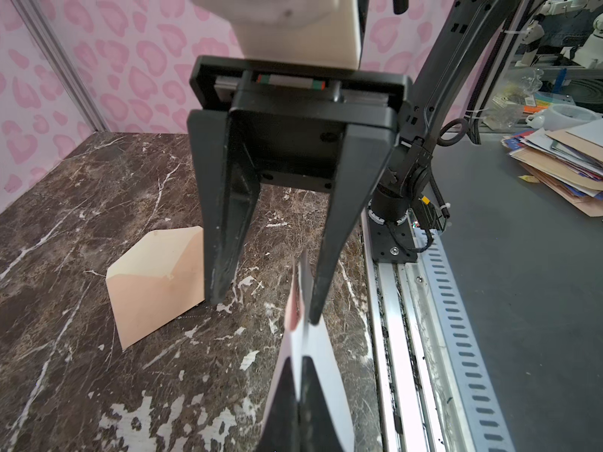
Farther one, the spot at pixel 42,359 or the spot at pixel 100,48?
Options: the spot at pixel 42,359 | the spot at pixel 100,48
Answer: the spot at pixel 100,48
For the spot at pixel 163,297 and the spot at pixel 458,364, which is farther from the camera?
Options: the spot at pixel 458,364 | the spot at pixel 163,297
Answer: the spot at pixel 163,297
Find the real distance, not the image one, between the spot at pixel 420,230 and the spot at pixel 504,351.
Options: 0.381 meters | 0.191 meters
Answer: 0.191 meters
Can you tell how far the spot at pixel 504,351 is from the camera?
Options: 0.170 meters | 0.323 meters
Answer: 0.323 meters
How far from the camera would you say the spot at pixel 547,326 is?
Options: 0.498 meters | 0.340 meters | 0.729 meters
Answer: 0.340 meters
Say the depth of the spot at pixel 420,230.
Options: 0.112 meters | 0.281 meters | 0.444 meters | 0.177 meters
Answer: 0.444 meters
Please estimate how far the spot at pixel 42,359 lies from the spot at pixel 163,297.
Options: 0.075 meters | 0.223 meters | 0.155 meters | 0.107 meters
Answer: 0.155 meters
